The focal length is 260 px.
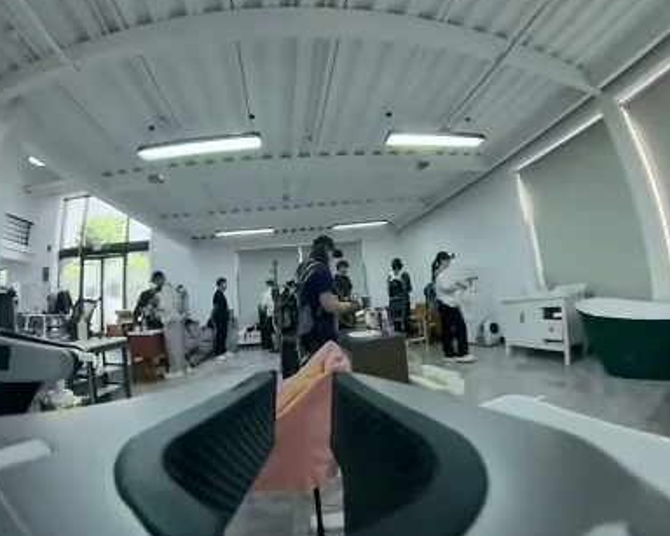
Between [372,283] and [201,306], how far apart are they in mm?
3730

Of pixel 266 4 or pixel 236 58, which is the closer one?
pixel 266 4

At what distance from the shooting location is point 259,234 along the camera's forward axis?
218.68 inches

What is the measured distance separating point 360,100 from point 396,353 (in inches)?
92.42

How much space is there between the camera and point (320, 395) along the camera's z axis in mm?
1087

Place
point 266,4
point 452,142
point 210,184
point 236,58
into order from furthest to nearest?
point 210,184
point 452,142
point 236,58
point 266,4

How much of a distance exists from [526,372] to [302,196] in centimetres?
407.1

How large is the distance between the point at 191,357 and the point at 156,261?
7.605 ft

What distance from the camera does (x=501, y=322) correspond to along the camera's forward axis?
3.946 meters

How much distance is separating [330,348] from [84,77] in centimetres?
273.5

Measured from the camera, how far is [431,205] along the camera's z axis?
5.125m

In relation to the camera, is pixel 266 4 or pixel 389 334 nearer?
pixel 266 4

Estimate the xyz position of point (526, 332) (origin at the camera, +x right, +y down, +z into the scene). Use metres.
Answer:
(2.432, 0.845, 3.030)

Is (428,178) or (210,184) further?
(428,178)

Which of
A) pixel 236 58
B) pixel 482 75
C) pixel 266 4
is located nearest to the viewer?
pixel 266 4

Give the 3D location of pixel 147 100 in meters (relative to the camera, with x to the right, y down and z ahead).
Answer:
(-1.615, -1.455, 1.696)

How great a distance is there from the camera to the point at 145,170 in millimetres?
2760

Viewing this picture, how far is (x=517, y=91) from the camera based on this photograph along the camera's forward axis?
2.236m

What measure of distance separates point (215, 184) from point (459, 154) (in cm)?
365.9

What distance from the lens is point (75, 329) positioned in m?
2.334

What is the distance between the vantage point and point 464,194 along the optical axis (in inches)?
179.80

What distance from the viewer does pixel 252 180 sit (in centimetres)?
360.4

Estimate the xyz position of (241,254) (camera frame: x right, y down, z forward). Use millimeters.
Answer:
(-2046, -293, 5561)
